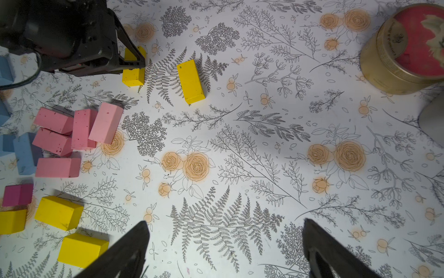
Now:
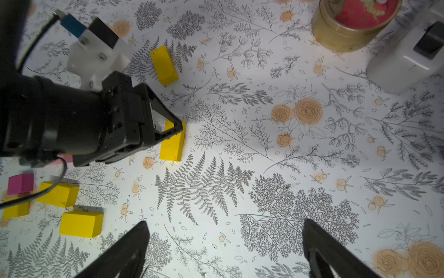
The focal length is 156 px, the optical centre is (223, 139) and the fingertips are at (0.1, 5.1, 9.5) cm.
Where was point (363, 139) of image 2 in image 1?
[410, 197]
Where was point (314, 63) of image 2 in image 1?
[360, 102]
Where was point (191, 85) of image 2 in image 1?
[219, 107]
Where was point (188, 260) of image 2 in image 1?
out of view
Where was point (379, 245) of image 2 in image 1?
out of view
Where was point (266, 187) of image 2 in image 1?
[296, 237]
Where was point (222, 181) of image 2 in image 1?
[247, 223]
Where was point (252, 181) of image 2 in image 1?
[281, 228]
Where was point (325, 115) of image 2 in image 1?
[368, 163]
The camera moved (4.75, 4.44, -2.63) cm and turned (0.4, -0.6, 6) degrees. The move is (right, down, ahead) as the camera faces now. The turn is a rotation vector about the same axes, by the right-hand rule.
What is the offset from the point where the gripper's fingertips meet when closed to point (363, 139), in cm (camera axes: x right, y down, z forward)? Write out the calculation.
In image 1: (410, 197)
Lens distortion: small
Without the rotation = (410, 197) rotated by (-0.4, 0.6, -6) degrees = (420, 179)
Shift in x = 420 - 363 = 57 px
Pixels from centre = 420 - 223 = 197 px
Depth = (focal length * move right - pixels from centre * move ahead) / shift = (156 * 4.75 - 197 * (-2.63)) / 57 = (741 - (-518.11)) / 57 = 1259.11 / 57 = 22.1 cm
Right of the camera = (x - centre x) * depth / focal length = (363 - 223) * 22.1 / 156 = 19.8 cm
Down from the camera = (y - centre y) * depth / focal length = (139 - 139) * 22.1 / 156 = 0.0 cm
From the fingertips = (right, down, depth) - fingertips = (19.8, 0.0, 22.1) - (0.1, 5.1, 9.5) = (19.7, -5.1, 12.6) cm
Would the fingertips close on that exact spot? no
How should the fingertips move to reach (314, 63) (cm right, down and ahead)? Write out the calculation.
In image 1: (360, 102)
Lens distortion: small
Without the rotation = (360, 102) rotated by (-0.4, 0.6, -6) degrees = (358, 89)
Shift in x = 358 - 314 = 44 px
Pixels from centre = 358 - 223 = 135 px
Depth = (focal length * move right - pixels from centre * move ahead) / shift = (156 * 4.75 - 135 * (-2.63)) / 44 = (741 - (-355.05)) / 44 = 1096.05 / 44 = 24.9 cm
Right of the camera ~ 14.5 cm
Down from the camera ~ -11.5 cm
From the fingertips = (right, down, depth) - fingertips = (14.5, -11.5, 24.9) - (0.1, 5.1, 9.5) = (14.4, -16.6, 15.4) cm
Would the fingertips close on that exact spot? no
